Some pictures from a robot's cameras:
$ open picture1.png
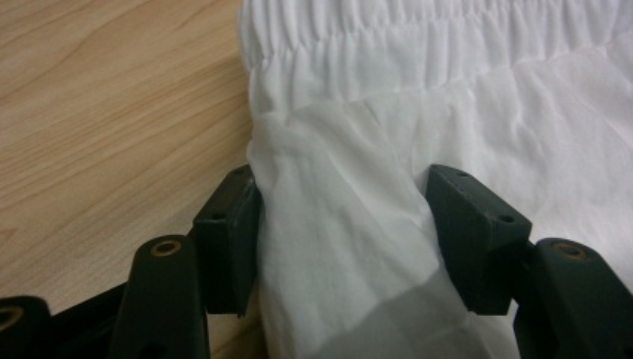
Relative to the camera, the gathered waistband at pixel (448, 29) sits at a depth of 0.118 metres.
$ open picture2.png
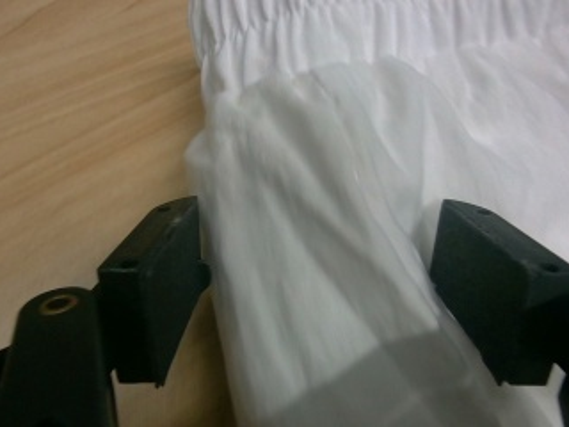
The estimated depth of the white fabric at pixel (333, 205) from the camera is 0.097 metres.
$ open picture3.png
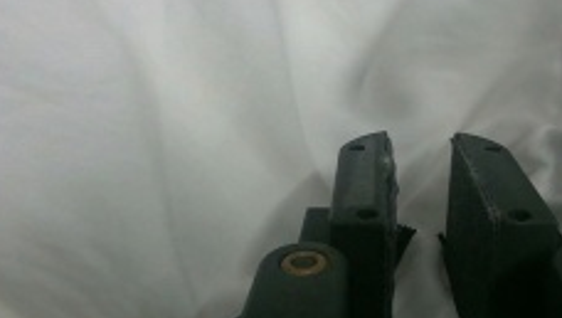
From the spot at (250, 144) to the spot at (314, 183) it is 0.023 metres.
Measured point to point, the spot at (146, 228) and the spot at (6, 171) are 0.036 metres apart.
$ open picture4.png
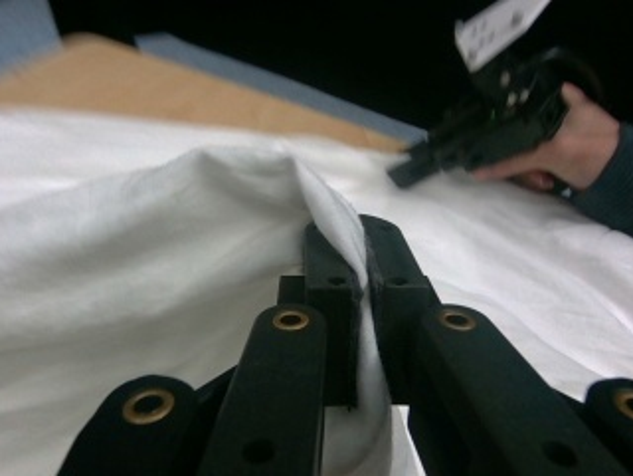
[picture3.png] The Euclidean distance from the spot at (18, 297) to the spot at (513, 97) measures 0.142 metres.
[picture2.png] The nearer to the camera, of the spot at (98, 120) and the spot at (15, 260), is the spot at (15, 260).
